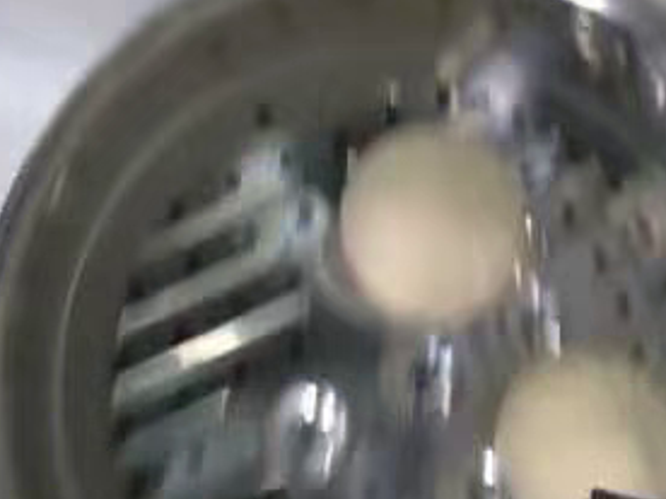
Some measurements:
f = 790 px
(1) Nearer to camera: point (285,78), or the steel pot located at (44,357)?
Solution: the steel pot located at (44,357)
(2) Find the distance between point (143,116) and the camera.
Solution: 12.2 in
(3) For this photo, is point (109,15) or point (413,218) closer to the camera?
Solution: point (413,218)
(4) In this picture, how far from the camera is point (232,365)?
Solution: 12.6 in
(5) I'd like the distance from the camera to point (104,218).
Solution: 12.8 in
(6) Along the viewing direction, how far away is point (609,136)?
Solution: 13.4 in
